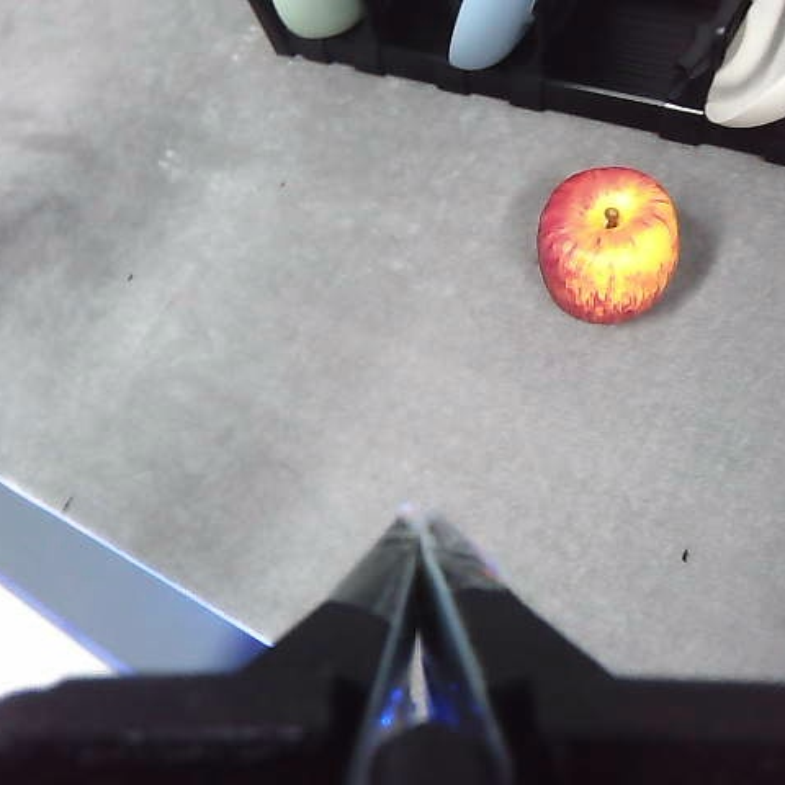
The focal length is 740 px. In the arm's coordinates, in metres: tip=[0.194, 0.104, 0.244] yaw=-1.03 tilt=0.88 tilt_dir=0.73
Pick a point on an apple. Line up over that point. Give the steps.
Apple: pixel (609, 229)
Going straight down, the gripper lands at: (527, 684)
Offset right in the image: about 0.056 m
Offset up in the image: about 0.195 m
Image right, in the arm's axes = (cos(yaw), sin(yaw)) = (cos(-1.03), sin(-1.03)) = (0.515, -0.857)
Image up, in the arm's axes = (-sin(yaw), cos(yaw)) = (0.857, 0.515)
Move = offset right * image right + offset up * image up = 0.056 * (0.515, -0.857) + 0.195 * (0.857, 0.515) = (0.196, 0.052) m
New position = tip + move = (0.194, 0.104) + (0.196, 0.052) = (0.390, 0.156) m
Length of the move = sqrt(0.196^2 + 0.052^2) = 0.203 m
Lined up before the move (within 0.02 m)? 0.203 >= 0.02, so no
